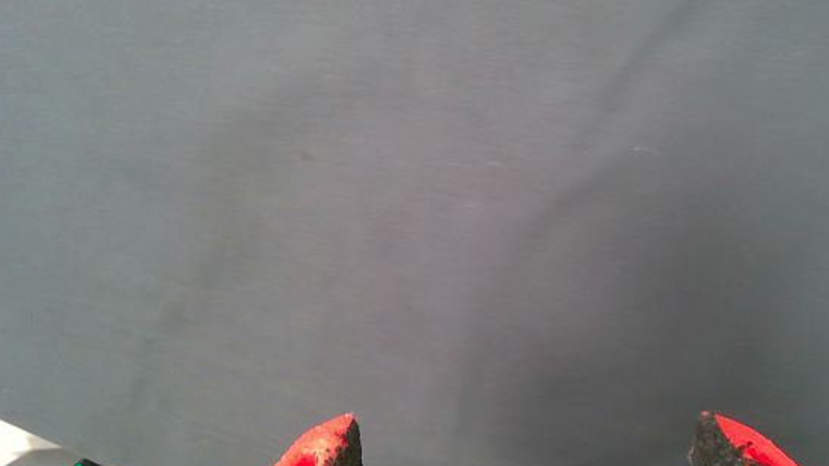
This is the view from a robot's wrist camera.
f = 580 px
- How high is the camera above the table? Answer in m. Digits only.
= 0.183
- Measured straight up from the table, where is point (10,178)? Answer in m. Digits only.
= 0.000
